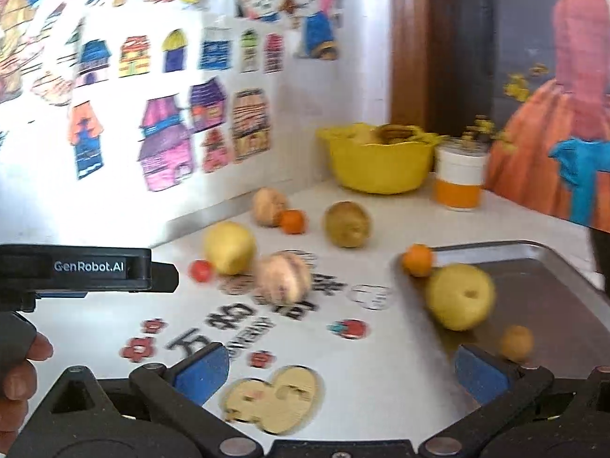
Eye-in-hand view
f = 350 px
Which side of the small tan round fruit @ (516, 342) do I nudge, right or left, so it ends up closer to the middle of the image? right
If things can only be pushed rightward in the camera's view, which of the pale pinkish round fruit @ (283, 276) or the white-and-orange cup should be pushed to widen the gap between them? the white-and-orange cup
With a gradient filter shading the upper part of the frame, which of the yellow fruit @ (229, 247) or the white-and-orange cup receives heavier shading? the white-and-orange cup
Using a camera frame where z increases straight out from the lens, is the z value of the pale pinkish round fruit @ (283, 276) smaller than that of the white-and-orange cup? yes
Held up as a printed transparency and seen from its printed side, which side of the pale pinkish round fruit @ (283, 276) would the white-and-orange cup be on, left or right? right
